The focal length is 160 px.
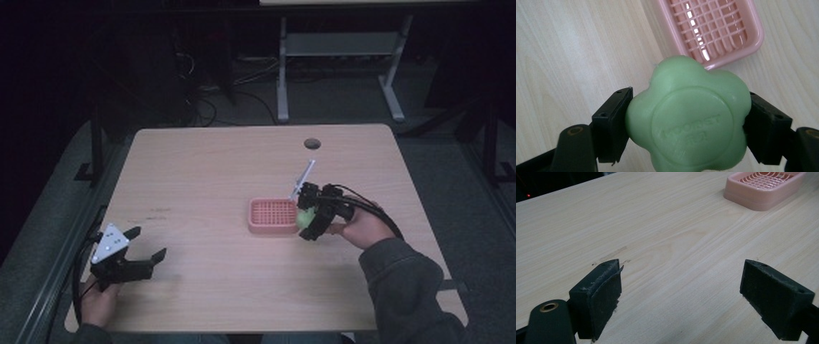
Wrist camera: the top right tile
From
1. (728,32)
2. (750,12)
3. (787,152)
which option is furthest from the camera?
(728,32)

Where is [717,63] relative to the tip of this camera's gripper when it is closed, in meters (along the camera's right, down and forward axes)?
(0.039, -0.029, 0.033)

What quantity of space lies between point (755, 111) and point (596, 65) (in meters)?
0.156

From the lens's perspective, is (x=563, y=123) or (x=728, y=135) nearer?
(x=728, y=135)

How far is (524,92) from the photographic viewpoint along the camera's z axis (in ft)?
0.541

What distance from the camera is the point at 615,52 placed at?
169 mm

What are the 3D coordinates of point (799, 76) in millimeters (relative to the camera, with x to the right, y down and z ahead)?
(156, -12, 181)

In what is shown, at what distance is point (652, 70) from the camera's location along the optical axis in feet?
0.562

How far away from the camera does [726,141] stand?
0.072 m

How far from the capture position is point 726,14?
16.4 cm

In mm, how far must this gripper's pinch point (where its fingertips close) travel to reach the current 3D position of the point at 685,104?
45

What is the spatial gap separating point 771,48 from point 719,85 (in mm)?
152

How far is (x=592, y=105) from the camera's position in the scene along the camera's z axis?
16.9 centimetres

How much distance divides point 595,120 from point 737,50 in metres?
0.139

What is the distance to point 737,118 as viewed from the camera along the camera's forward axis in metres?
0.073

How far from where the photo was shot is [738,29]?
0.529 feet

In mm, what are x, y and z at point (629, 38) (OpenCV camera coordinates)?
(-40, -52, 169)

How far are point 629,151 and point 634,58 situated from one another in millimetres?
103

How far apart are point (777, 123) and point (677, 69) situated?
0.048 m

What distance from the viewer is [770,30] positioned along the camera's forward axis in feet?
0.584

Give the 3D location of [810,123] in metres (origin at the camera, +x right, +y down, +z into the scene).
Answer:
(0.172, 0.044, 0.184)

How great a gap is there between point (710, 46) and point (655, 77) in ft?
0.370

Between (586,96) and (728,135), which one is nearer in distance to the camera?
(728,135)

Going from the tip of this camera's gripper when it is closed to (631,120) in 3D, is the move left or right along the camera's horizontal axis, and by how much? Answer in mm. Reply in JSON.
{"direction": "left", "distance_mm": 26}

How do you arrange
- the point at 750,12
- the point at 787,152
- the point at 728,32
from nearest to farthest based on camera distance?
the point at 787,152 → the point at 750,12 → the point at 728,32

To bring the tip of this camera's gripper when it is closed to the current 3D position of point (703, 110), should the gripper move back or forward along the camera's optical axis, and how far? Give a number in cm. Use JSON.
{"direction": "back", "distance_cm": 4.4}
